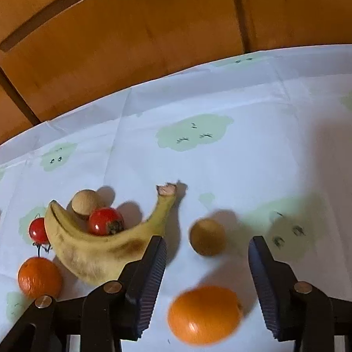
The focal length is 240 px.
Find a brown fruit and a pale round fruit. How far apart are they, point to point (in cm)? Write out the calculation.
Brown fruit: pixel (207, 236), depth ≈ 13.8 cm
Pale round fruit: pixel (84, 203), depth ≈ 17.7 cm
Difference across the image ≈ 10.1 cm
Depth difference = 17.7 − 13.8 = 3.9 cm
Straight-line distance = √(difference across the image² + depth difference²) = √(10.1² + 3.9²) = 10.8 cm
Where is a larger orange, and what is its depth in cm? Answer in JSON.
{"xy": [39, 276], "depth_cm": 13.5}
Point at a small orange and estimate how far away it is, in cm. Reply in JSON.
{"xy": [204, 315], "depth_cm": 10.3}
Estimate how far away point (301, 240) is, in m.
0.140
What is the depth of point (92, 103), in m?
0.309
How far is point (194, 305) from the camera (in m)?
0.107
